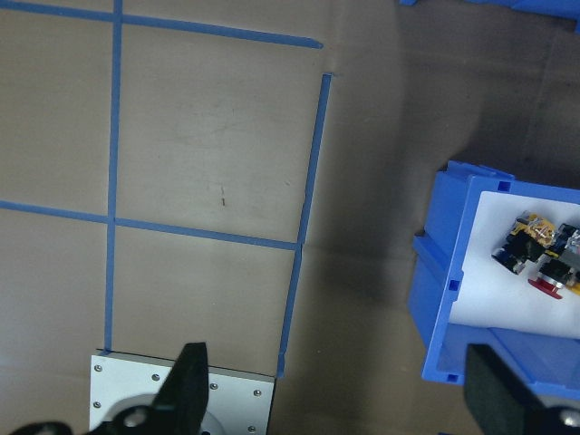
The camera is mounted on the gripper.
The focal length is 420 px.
The surface at (549, 217) farther than the surface at (437, 337) by?
A. 3 cm
B. 8 cm
C. 5 cm
D. 13 cm
B
Using depth, how far is the surface at (437, 337) from the surface at (401, 84)?
A. 124 cm
B. 27 cm
C. 58 cm
B
Tell me the distance from the viewpoint to the surface at (81, 358).
A. 38 cm
B. 58 cm
C. 25 cm
D. 90 cm
B
